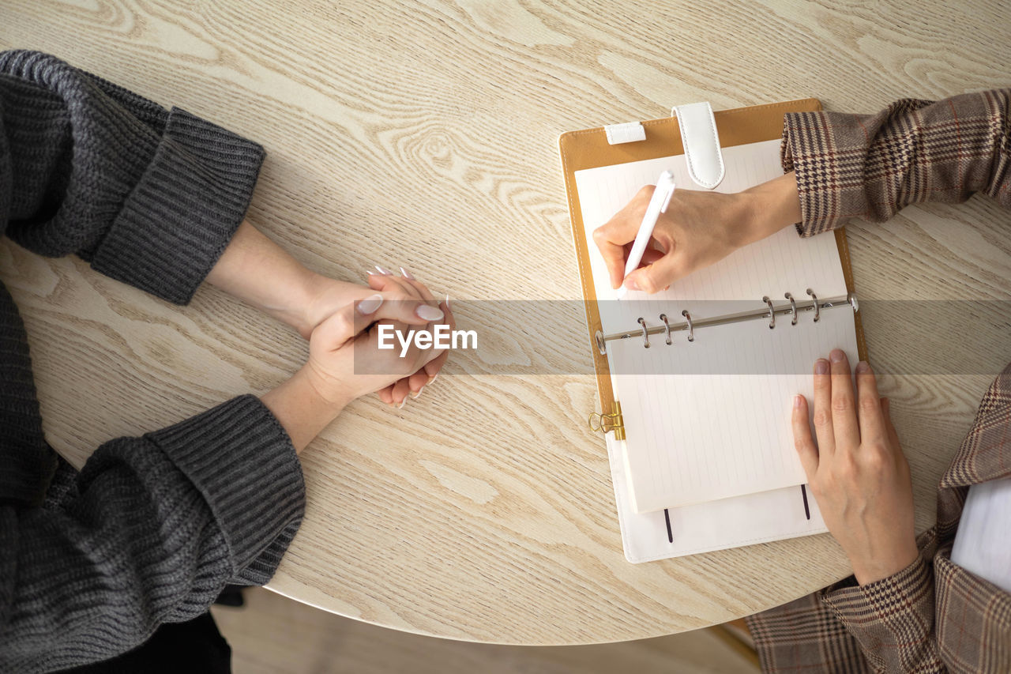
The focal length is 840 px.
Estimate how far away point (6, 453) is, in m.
0.651
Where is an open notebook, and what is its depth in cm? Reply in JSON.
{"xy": [710, 367], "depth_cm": 70.6}
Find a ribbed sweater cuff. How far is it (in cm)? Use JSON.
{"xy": [182, 209], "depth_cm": 67.7}
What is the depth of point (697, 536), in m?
0.700
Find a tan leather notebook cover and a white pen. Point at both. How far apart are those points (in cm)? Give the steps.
Tan leather notebook cover: at (667, 147), depth ≈ 73.2 cm
White pen: at (648, 224), depth ≈ 62.5 cm
Difference across the image ≈ 8.9 cm
Depth difference = 73.2 - 62.5 = 10.7 cm
Distance = sqrt(difference across the image^2 + depth difference^2) = sqrt(8.9^2 + 10.7^2) = 13.9 cm
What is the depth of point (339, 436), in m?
0.701
